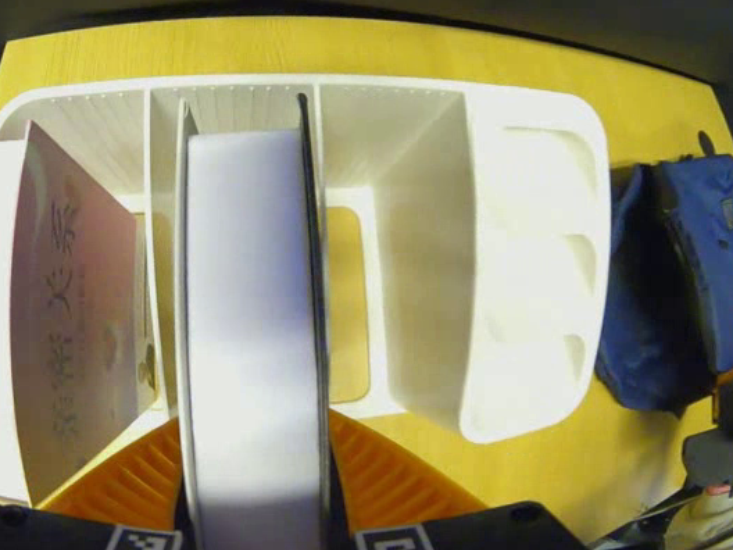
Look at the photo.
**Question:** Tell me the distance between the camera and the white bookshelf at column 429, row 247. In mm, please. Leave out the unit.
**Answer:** 298

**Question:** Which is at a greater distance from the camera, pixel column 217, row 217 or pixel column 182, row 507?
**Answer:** pixel column 217, row 217

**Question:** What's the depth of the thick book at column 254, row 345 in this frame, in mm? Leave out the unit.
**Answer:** 105

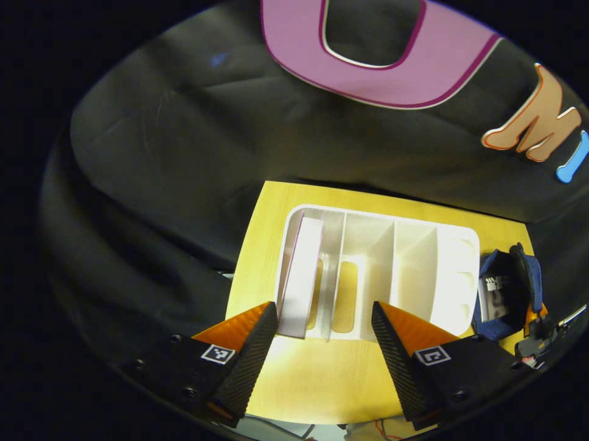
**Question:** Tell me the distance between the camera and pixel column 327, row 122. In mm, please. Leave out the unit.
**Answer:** 285

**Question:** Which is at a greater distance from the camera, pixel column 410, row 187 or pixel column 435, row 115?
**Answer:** pixel column 410, row 187

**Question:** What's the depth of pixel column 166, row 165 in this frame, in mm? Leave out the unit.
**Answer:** 313

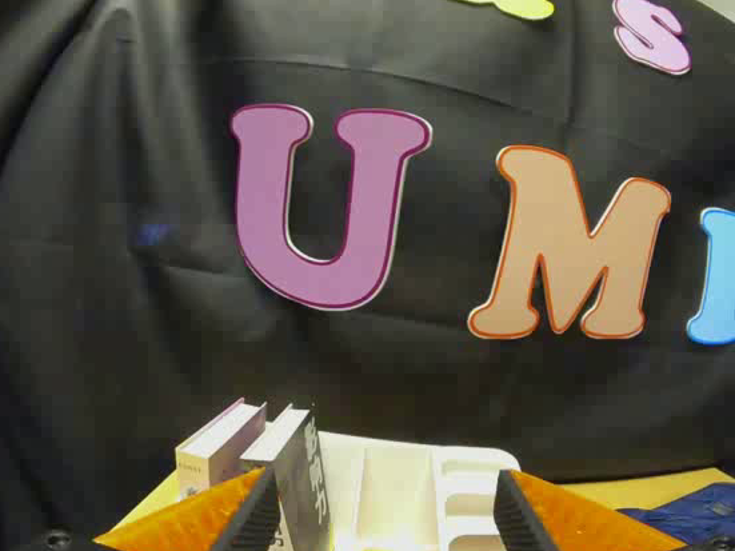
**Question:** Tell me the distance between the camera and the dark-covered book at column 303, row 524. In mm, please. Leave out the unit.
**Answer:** 337

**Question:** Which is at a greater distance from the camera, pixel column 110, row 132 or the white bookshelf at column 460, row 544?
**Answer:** pixel column 110, row 132

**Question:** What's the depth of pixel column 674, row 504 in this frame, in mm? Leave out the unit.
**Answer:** 438

